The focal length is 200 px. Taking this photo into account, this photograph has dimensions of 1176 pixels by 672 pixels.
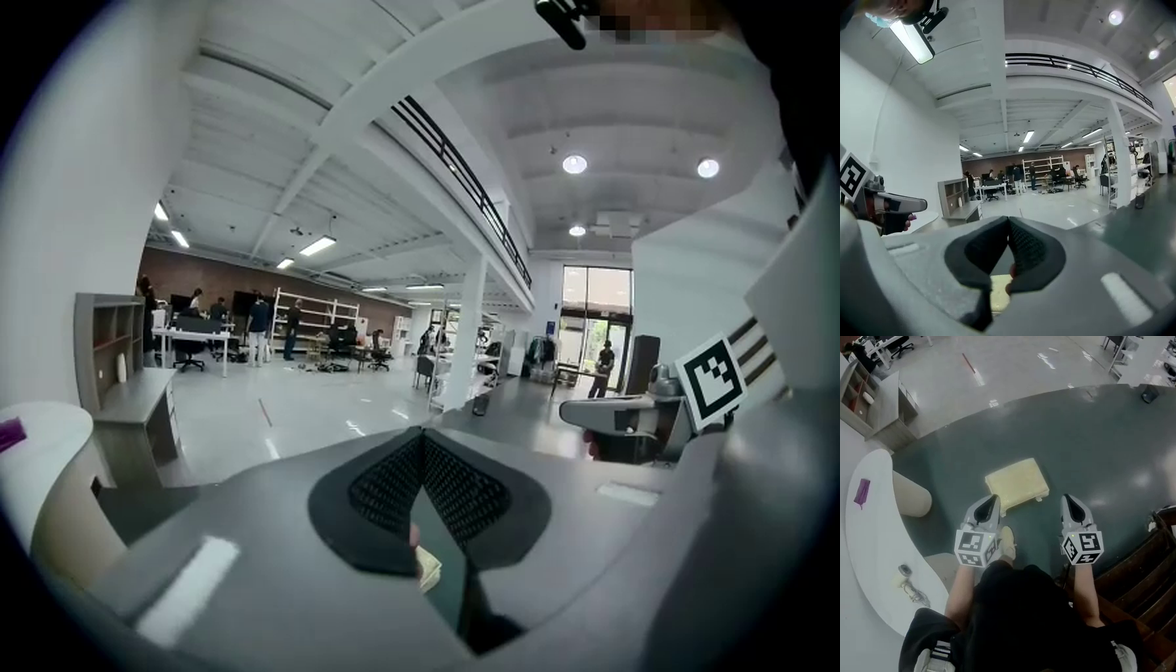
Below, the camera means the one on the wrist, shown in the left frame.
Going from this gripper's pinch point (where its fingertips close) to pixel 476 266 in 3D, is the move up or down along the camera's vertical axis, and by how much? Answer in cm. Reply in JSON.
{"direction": "up", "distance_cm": 107.2}

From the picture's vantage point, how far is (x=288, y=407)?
8.252ft

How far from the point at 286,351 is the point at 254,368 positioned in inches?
55.47

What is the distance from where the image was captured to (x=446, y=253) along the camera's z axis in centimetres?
367.2

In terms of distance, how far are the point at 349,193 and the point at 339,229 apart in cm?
106.3

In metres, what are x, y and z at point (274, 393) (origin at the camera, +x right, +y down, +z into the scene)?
(-2.386, 1.015, 2.789)

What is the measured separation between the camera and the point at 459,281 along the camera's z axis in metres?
4.834

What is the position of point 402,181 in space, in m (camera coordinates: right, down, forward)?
(-0.154, -1.382, 1.532)

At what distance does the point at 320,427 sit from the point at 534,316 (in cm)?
761.9

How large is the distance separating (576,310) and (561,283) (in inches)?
46.41

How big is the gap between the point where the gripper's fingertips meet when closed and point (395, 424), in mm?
2981

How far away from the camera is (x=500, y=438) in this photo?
2.127 metres

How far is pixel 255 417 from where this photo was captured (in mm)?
1996

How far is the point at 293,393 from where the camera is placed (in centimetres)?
298.3

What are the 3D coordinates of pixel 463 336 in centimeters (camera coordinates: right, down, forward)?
(67.3, 5.2, 295.1)

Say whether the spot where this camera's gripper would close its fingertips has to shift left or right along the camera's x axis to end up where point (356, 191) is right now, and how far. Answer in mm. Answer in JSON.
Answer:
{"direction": "left", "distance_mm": 772}

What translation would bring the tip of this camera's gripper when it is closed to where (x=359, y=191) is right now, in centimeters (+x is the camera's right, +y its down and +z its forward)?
(-74.1, -178.4, 194.7)

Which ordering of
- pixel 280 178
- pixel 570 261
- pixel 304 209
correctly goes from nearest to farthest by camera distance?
pixel 280 178 < pixel 304 209 < pixel 570 261

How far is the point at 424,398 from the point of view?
4.072 m

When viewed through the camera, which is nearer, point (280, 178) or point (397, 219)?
point (280, 178)

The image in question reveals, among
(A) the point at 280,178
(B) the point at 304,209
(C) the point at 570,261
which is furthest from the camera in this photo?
(C) the point at 570,261

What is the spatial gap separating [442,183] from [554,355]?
6.851 metres

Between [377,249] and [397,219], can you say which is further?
[377,249]

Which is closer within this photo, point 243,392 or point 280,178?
point 280,178

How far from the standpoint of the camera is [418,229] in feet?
9.539

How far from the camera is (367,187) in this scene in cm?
198.0

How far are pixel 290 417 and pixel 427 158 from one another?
342.3 cm
